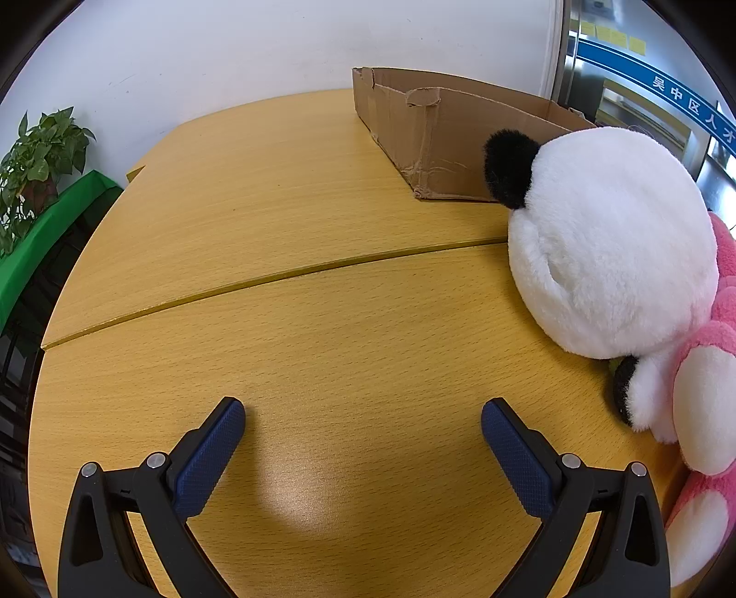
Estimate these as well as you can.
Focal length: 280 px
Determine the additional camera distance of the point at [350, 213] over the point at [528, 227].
Depth difference is 0.089 metres.
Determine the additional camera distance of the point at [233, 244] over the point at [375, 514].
Depth difference is 0.091 metres.
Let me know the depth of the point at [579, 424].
Maybe 0.107 metres.
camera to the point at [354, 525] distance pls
Around 0.088 metres.
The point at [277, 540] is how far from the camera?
Approximately 0.082 metres.
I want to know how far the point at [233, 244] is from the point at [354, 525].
Somewhere around 0.184 metres.
